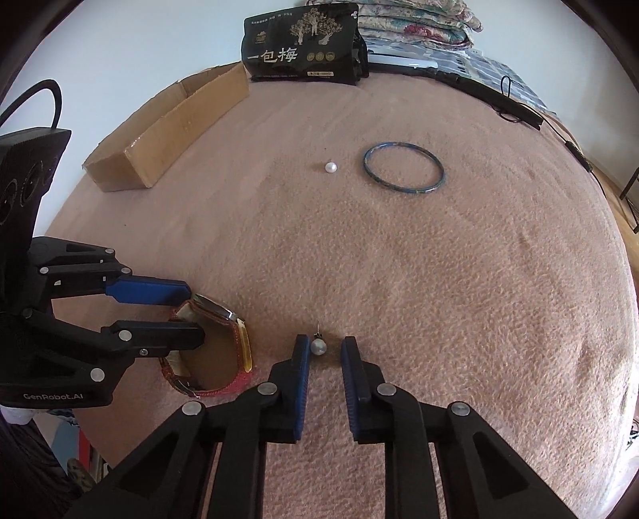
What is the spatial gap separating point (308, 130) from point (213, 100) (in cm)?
15.9

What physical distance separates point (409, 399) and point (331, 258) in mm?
97

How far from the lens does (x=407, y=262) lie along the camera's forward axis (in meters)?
0.143

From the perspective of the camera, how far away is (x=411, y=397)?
7.2cm

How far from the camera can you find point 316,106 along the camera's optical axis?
0.255 meters

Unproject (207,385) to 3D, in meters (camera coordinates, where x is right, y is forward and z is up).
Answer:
(-0.065, 0.120, -0.062)

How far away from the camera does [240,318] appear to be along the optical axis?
136 millimetres

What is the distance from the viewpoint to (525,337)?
0.110 metres

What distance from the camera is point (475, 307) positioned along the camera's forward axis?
0.410ft

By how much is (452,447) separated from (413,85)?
1.487 ft

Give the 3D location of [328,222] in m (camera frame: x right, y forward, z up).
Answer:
(0.005, 0.162, 0.037)

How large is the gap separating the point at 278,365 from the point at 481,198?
0.190 meters

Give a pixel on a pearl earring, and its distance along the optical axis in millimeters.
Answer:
(318, 345), 121 millimeters

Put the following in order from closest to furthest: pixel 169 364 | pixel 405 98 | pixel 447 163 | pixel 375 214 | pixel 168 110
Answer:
1. pixel 169 364
2. pixel 375 214
3. pixel 447 163
4. pixel 405 98
5. pixel 168 110

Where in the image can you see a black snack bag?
[302, 48]

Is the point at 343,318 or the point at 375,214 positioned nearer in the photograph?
the point at 343,318

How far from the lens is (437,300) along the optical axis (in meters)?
0.130

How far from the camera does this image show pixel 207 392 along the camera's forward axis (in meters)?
0.109

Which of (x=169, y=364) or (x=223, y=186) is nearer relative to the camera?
(x=169, y=364)
